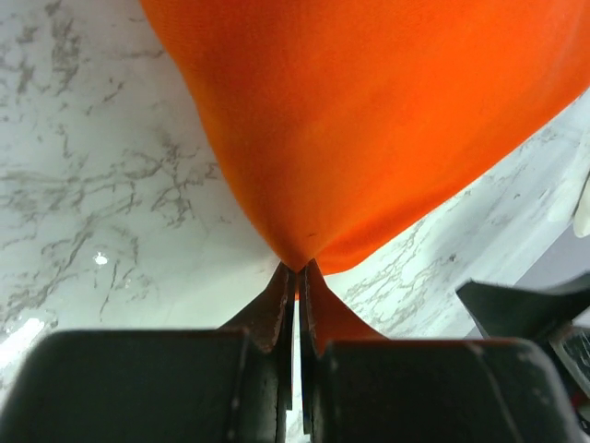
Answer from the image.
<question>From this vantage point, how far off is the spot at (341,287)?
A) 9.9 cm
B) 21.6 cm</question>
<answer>B</answer>
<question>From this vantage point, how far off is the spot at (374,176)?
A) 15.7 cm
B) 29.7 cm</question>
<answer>A</answer>
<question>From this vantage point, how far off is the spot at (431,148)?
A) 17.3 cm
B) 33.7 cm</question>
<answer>A</answer>
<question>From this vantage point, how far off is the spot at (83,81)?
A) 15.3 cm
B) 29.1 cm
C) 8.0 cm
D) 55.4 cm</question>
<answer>C</answer>
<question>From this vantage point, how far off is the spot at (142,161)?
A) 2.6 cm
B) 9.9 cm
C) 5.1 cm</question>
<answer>B</answer>
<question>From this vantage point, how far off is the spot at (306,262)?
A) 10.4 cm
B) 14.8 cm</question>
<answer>B</answer>
